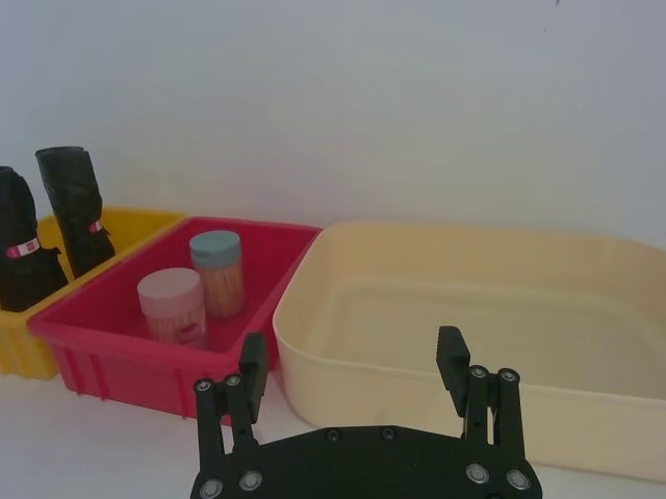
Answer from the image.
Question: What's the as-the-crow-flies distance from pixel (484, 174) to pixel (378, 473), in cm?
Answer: ~42.7 cm

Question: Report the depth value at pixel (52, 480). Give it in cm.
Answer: Somewhere near 26.7 cm.

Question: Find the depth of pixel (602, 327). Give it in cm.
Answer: Roughly 40.6 cm.

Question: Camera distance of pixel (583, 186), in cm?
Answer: Roughly 45.2 cm from the viewpoint.

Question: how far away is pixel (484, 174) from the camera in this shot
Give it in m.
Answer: 0.470 m or so.

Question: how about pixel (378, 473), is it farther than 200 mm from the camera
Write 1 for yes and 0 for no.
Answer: 0

